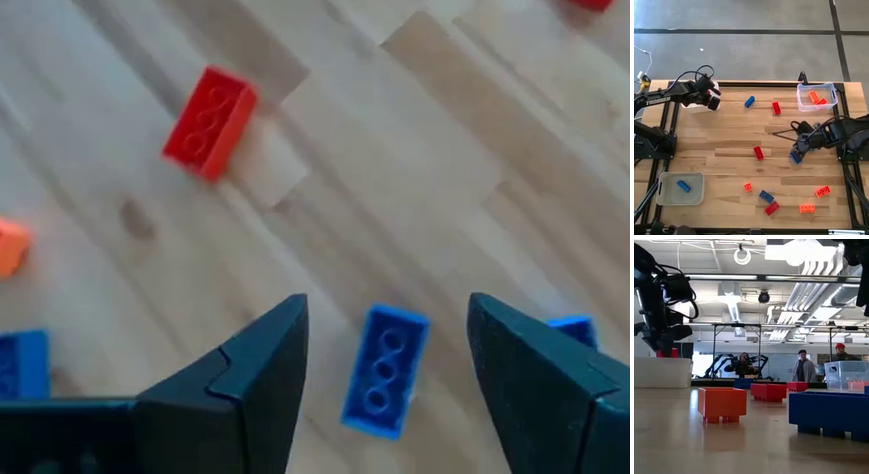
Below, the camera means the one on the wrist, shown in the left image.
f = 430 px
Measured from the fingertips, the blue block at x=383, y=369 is 13.6 cm away.
